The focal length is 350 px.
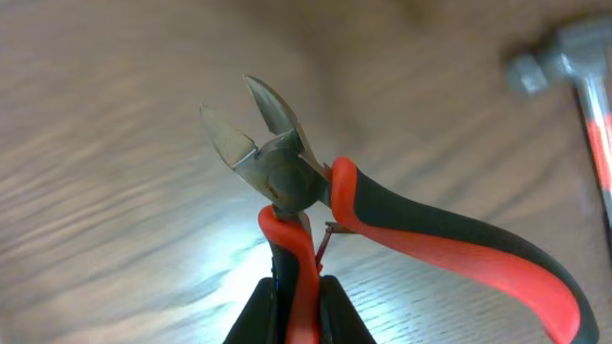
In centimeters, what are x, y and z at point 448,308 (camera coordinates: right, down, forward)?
(8.3, 8.0, 20.6)

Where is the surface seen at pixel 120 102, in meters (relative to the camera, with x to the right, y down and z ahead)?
(-0.095, -0.036, 0.177)

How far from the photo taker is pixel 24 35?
6.63 inches

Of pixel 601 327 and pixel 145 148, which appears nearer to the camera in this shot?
pixel 145 148

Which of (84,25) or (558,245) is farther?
(558,245)

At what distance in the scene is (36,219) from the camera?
0.193 meters

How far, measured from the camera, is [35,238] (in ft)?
0.645

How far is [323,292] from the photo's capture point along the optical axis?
0.274 ft

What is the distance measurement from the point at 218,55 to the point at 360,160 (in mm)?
88

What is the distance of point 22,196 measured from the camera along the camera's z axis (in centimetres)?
19.0

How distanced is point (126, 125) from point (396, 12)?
145mm

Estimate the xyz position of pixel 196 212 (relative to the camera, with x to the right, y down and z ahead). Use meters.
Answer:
(-0.060, 0.022, 0.192)

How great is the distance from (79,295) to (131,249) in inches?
1.92

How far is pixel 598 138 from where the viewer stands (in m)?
0.173

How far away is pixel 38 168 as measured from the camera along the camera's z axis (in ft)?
0.610

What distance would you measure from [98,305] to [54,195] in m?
0.072

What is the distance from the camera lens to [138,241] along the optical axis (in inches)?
7.74

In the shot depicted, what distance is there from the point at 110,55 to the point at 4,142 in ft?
0.256

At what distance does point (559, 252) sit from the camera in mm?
197

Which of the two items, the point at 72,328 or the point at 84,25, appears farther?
the point at 72,328

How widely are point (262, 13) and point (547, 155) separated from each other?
0.524ft
